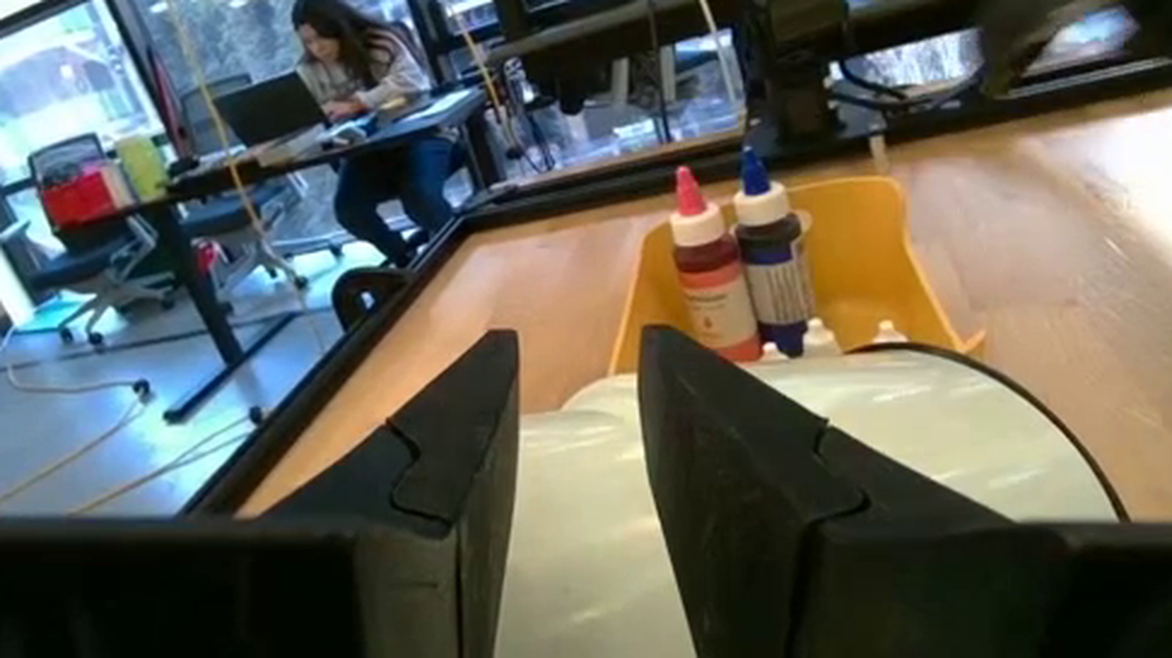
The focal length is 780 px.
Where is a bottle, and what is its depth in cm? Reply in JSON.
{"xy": [707, 259], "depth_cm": 43.5}
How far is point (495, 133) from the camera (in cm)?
285.3
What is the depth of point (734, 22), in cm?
112.5
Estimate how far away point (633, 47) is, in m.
1.195
